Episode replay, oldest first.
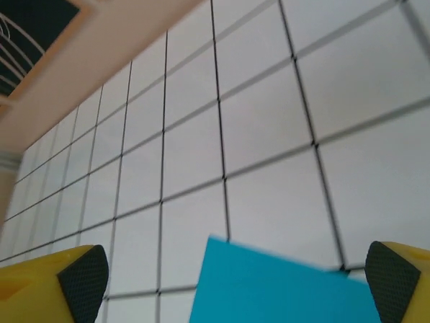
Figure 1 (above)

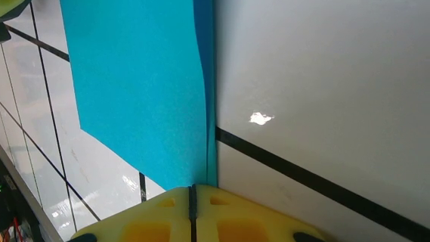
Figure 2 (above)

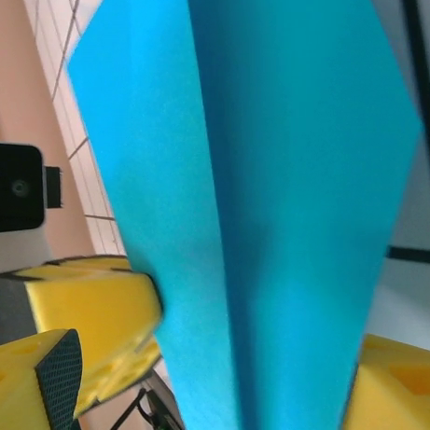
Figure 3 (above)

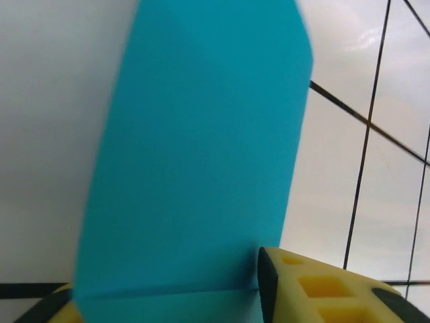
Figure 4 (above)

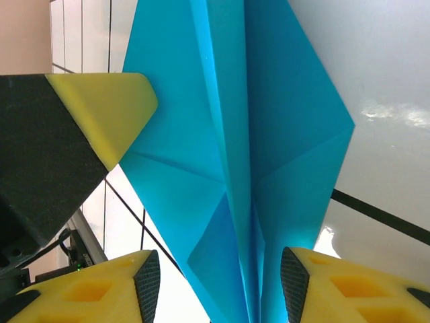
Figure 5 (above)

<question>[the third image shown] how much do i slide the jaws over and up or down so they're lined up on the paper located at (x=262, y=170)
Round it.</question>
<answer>Right 1 centimeter and up 4 centimeters</answer>
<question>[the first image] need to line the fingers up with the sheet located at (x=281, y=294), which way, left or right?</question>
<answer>Right</answer>
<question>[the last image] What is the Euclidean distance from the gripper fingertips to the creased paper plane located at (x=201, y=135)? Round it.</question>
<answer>Around 5 centimeters</answer>
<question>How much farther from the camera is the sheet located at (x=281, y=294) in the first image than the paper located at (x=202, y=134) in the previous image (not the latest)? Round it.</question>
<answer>13 centimeters</answer>
